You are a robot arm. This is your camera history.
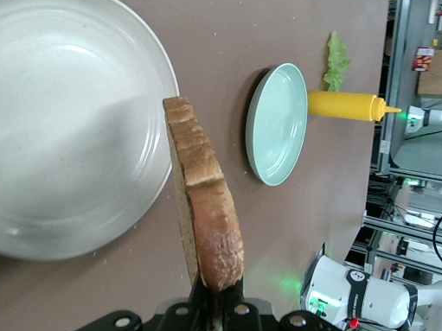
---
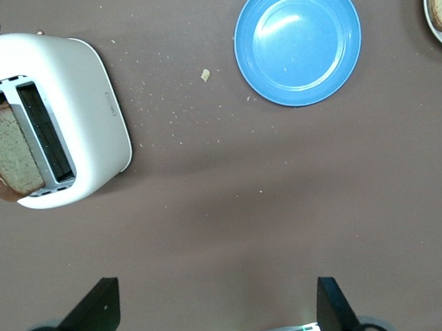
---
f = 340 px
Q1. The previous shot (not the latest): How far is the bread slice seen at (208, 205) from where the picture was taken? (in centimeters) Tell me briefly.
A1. Roughly 13.4 cm from the viewpoint.

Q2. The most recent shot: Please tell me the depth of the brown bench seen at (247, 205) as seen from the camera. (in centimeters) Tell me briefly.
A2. Close to 62.0 cm.

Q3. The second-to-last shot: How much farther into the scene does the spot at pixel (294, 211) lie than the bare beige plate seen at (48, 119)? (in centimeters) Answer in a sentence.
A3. The spot at pixel (294, 211) sits 50.4 cm further back.

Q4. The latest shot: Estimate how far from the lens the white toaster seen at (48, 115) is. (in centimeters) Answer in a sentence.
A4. The depth is 46.0 cm.

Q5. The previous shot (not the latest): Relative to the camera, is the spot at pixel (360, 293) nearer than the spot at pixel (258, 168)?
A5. Nope

